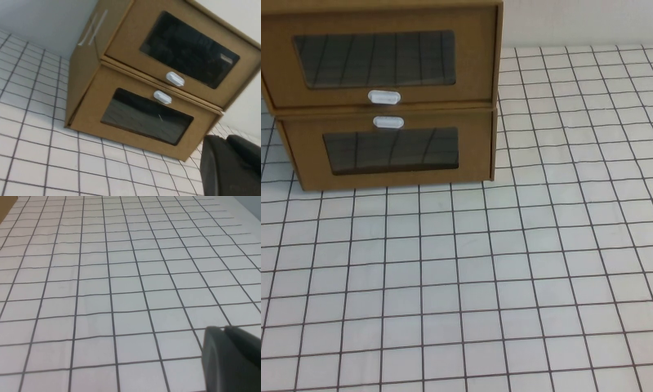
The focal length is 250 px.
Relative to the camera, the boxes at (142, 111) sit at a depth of 46 centimetres.
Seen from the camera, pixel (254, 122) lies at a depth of 100 centimetres.
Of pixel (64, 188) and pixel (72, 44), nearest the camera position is pixel (64, 188).
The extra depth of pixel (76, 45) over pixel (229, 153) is 61 centimetres.
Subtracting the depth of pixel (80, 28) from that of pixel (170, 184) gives -23 centimetres.
